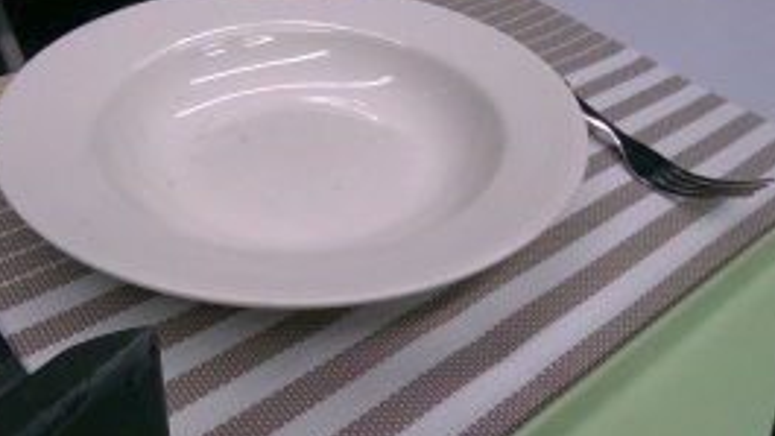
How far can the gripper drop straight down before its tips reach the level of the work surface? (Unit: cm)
6.4
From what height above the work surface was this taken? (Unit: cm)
15.0
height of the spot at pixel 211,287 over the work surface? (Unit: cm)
2.6
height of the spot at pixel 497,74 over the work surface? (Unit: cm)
2.5
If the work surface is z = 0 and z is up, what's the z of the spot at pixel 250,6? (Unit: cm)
2.6
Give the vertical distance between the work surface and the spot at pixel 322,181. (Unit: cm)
0.0
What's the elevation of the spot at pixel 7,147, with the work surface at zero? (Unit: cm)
2.6
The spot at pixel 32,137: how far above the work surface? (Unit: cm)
2.4
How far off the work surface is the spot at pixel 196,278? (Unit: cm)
2.5
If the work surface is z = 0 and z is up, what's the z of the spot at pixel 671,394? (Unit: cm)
0.0
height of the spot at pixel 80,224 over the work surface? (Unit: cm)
2.4
